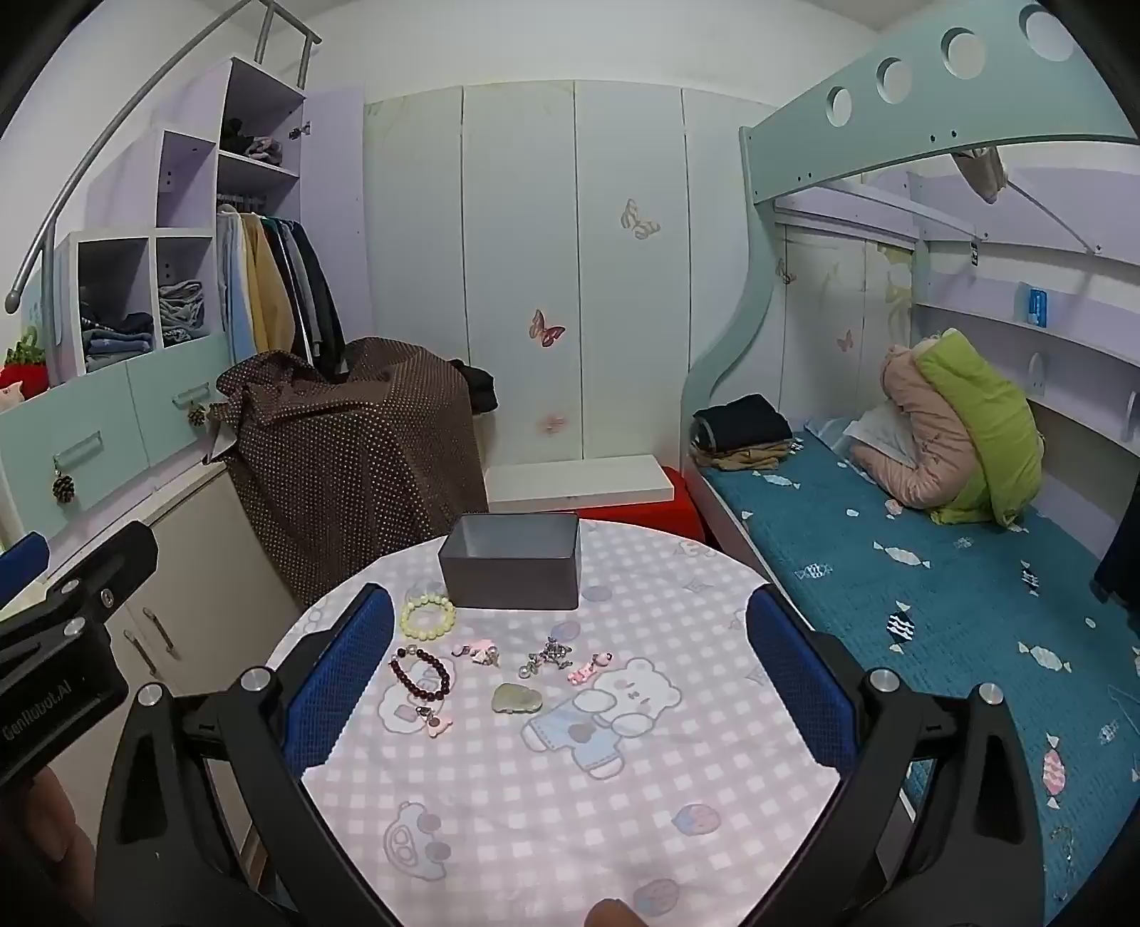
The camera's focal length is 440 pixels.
- Could you tell me the width of the grey metal box? I need it in cm.
- It's about 14.5 centimetres across.
- Compare the depth of the grey metal box and the brown dotted cloth; which is closer to the camera?
- It looks like the grey metal box is nearer.
